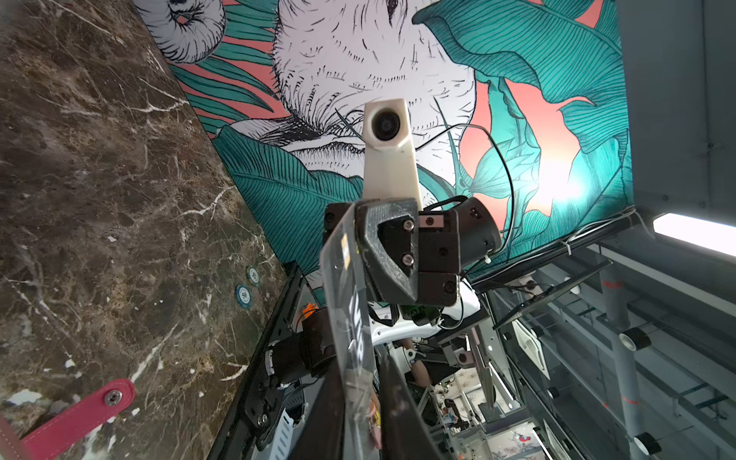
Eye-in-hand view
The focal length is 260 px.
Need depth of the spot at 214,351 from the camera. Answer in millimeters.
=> 334 mm
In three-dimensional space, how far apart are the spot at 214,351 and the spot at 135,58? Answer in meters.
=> 0.452 m
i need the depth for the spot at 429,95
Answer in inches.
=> 24.2 in
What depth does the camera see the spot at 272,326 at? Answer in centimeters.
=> 46.8 cm
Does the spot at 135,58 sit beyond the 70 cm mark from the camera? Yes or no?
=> no
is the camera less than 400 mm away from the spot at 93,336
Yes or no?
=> yes
